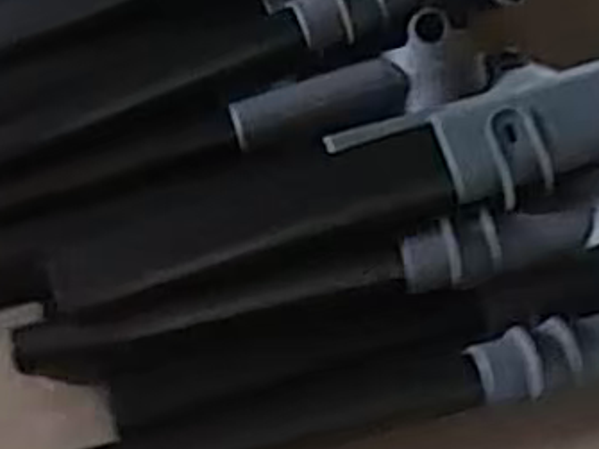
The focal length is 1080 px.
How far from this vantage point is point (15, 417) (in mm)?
647

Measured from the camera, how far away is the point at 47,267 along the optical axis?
2.057ft

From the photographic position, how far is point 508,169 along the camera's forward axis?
615mm

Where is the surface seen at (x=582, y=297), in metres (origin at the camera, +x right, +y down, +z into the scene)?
(0.172, 0.045, 0.667)

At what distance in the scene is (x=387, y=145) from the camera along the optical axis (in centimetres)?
62.9

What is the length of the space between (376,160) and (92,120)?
0.19m

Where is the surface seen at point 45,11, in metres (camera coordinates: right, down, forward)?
(-0.169, -0.142, 0.717)

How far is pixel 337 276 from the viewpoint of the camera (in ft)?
2.05

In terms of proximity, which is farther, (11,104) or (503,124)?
(11,104)

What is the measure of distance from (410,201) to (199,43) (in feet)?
0.60

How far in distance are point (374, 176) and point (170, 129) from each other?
0.456 ft

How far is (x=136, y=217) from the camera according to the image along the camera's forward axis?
0.64 metres

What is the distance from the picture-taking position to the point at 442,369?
25.10 inches

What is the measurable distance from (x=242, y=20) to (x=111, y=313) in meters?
0.21

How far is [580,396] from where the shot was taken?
2.102 feet

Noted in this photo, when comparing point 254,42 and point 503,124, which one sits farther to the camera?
point 254,42

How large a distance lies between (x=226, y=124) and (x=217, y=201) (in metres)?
0.06

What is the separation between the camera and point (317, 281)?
0.62 m

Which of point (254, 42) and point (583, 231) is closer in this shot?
point (583, 231)

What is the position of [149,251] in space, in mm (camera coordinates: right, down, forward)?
(-87, 16, 626)

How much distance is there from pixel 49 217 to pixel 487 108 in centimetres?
26.9
